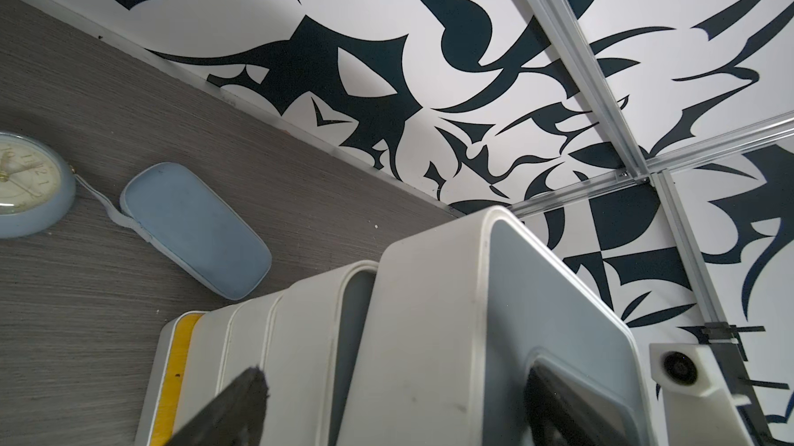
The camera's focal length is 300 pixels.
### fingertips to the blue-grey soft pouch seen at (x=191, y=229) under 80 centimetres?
yep

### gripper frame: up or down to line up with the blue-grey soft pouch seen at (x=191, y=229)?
down

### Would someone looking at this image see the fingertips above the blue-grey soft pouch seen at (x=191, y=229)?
nope

